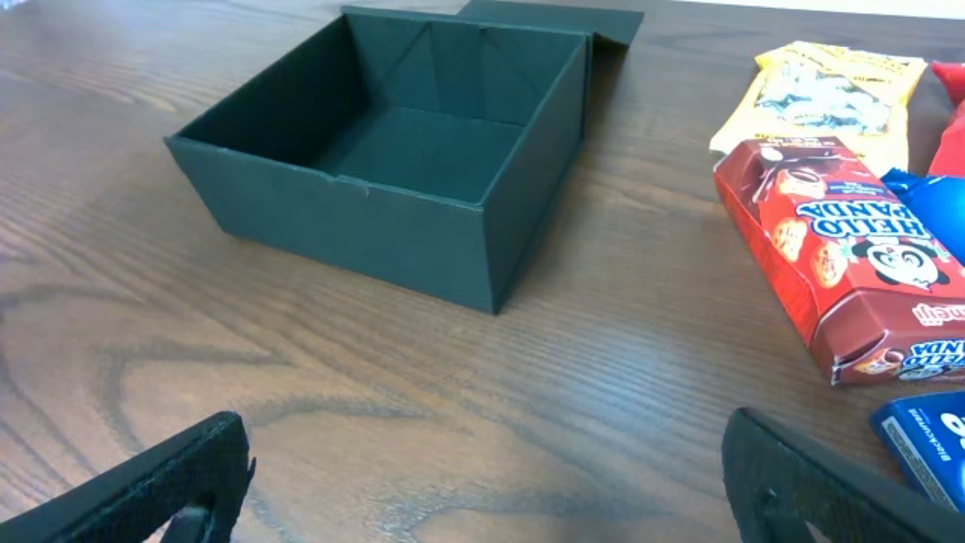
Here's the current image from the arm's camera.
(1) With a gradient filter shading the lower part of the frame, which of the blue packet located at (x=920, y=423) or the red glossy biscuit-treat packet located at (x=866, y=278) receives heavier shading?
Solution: the blue packet
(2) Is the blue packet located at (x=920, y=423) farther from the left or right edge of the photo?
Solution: left
